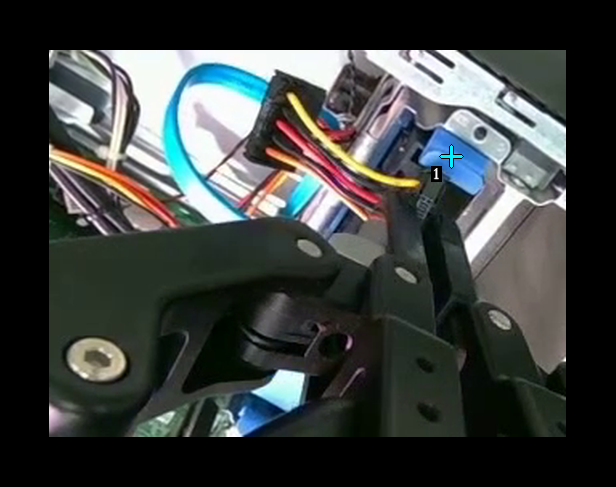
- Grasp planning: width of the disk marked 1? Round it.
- 1 centimetre
